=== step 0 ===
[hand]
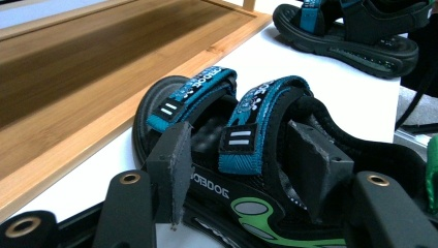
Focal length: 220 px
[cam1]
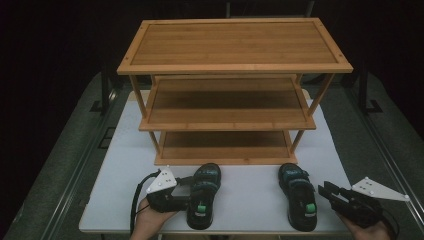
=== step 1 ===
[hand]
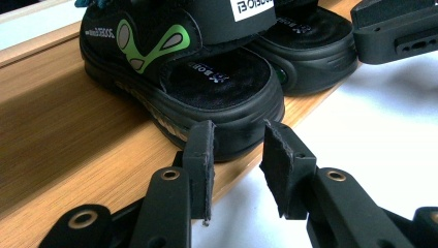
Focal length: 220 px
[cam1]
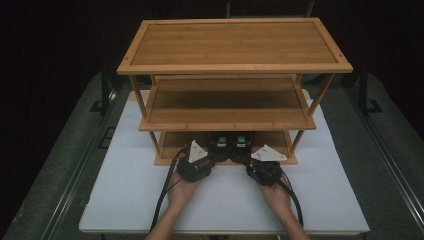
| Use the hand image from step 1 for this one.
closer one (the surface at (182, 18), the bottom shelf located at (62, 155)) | the surface at (182, 18) |
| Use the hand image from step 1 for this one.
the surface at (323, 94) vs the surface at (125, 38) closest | the surface at (125, 38) |
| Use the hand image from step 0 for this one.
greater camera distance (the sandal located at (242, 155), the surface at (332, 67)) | the surface at (332, 67) |
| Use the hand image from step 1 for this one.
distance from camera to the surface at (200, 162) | 7 cm |
